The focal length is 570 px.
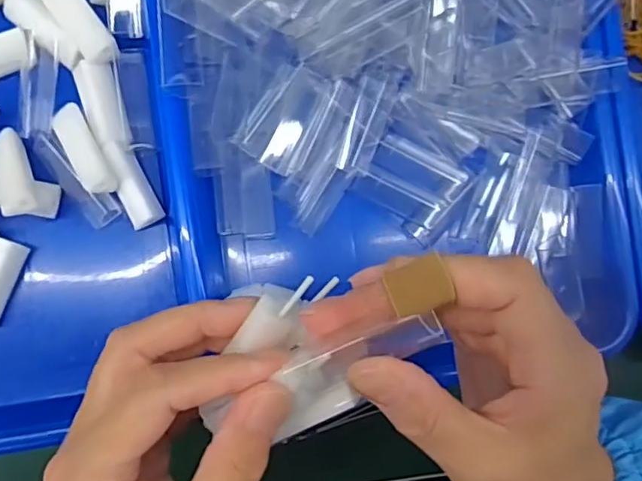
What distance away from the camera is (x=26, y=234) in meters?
0.312

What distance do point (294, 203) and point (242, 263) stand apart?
44mm

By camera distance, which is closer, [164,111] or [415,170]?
[164,111]

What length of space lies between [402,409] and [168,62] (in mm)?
209

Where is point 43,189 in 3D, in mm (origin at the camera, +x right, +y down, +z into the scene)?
(-145, -26, 302)

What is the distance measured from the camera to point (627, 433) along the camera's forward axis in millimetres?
240

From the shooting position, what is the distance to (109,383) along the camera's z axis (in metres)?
0.213

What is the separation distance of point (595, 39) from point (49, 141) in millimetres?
306

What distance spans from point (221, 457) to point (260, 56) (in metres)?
0.210

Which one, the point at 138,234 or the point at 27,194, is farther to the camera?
the point at 138,234

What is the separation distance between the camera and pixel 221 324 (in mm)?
223

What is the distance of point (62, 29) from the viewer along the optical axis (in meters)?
0.305

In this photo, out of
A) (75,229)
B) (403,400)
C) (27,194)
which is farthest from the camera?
(75,229)

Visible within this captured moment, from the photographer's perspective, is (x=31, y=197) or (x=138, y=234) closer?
(x=31, y=197)

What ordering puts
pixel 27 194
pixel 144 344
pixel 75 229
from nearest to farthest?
pixel 144 344 → pixel 27 194 → pixel 75 229

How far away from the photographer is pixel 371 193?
1.078 feet

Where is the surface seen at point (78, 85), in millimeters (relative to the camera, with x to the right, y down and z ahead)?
(-131, -82, 313)

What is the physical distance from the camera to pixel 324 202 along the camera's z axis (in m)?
0.323

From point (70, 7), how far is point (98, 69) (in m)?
0.035

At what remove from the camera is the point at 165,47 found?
0.964ft

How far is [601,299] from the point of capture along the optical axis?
0.331 metres

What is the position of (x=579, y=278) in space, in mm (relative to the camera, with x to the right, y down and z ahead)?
(153, 24, 339)

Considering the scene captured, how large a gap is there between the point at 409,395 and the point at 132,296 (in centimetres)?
18.3
